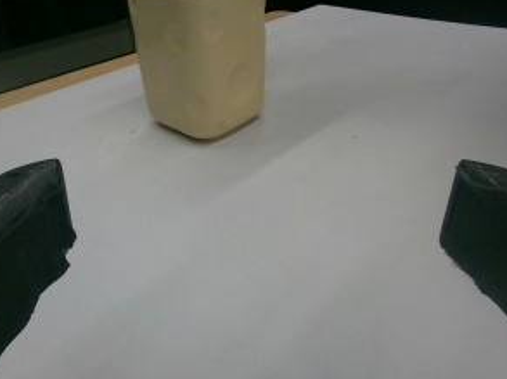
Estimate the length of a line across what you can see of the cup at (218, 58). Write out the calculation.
Physical size ~ 9.7 cm
Opposite edges: (139, 58), (263, 58)
Size in pixels = 263 - 139 = 124 px
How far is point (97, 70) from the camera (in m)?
0.496
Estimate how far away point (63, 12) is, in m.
1.700
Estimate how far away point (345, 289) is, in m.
0.186
